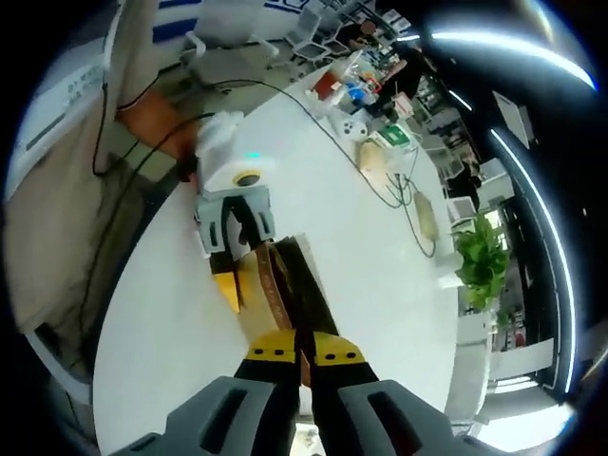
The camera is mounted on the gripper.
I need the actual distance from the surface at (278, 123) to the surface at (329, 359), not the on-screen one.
453 mm
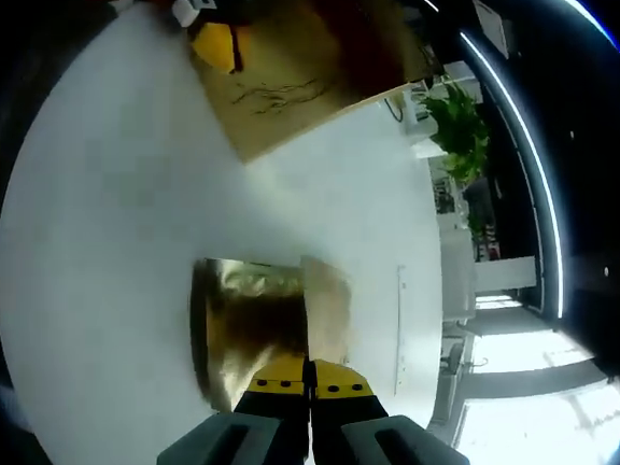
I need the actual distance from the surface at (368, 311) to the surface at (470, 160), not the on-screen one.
635 mm
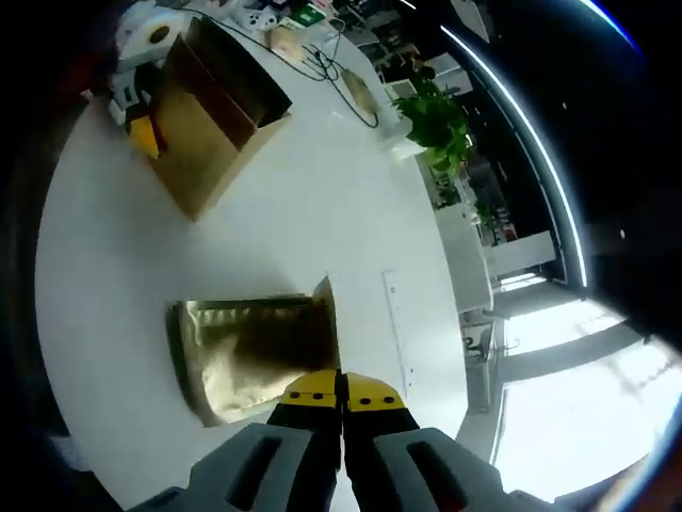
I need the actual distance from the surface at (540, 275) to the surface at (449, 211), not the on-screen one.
3262 mm
